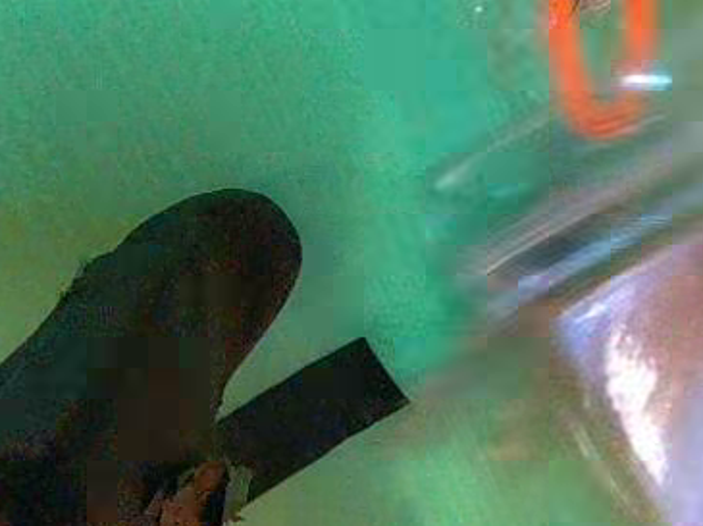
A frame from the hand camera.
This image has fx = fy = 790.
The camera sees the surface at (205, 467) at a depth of 8.4 centimetres.
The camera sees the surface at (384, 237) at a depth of 11.5 centimetres.
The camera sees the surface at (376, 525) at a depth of 14.0 centimetres.
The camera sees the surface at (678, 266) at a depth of 11.9 centimetres.
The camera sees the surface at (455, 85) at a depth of 10.7 centimetres.
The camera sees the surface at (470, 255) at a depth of 11.8 centimetres.
